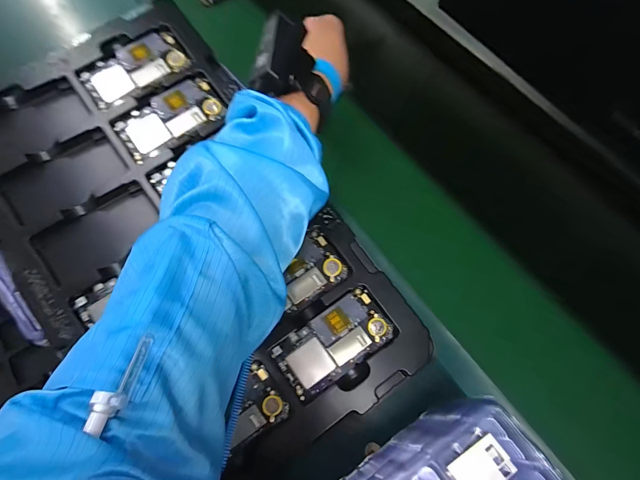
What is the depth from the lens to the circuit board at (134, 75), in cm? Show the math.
Edge pixels: (87, 90), (179, 44)
Physical size parallel to the image plane ≈ 13.0 cm
Size in the image = sqrt((179 - 87)^2 + (90 - 44)^2) = 103 px
Focal length ≈ 320 px
Distance = focal length * physical size / size in the image = 320 * 13.0 / 103 = 40.4 cm
